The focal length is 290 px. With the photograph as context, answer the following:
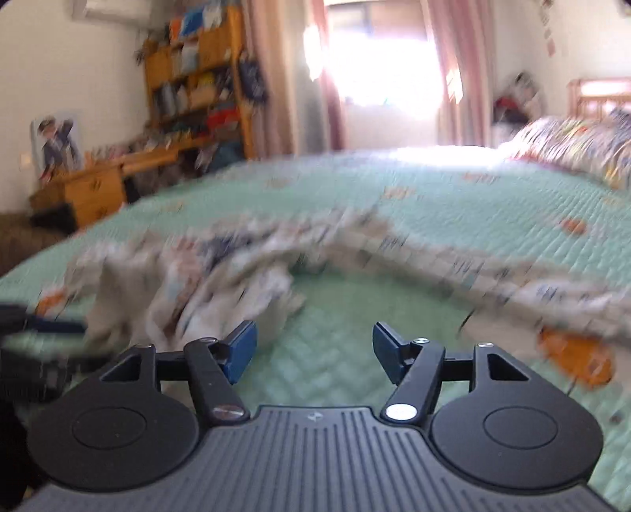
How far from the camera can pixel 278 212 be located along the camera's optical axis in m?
0.546

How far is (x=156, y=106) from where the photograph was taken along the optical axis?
2.199 metres

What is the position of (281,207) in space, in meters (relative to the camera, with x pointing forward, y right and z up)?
(0.579, -0.068, 0.097)

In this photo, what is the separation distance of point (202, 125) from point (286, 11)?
1290 mm

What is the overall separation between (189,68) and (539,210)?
265.7cm

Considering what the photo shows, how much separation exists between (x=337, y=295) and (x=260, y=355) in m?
0.089

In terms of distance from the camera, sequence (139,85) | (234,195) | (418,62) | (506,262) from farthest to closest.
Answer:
(418,62) > (139,85) > (234,195) > (506,262)

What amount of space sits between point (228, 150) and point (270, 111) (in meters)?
0.491

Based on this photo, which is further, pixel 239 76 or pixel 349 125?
pixel 349 125

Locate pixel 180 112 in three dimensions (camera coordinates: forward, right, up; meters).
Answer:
(2.171, -1.194, 1.272)

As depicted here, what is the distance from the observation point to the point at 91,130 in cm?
159.6

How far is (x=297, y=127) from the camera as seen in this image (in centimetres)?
229.9

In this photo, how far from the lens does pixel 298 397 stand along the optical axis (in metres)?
0.160

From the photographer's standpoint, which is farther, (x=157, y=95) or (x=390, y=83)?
(x=390, y=83)

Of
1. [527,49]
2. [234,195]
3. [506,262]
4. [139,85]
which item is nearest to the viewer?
[506,262]

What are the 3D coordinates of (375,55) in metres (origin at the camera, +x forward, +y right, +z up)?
(2.587, 0.639, 2.158)

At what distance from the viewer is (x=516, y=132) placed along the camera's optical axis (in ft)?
5.664

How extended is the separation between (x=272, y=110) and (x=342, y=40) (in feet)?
4.424

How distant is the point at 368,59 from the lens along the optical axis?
2.614 metres

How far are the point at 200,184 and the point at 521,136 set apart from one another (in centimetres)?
160.9

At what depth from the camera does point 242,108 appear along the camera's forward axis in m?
2.119

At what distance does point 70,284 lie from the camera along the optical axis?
0.921 feet

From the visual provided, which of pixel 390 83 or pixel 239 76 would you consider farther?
pixel 390 83
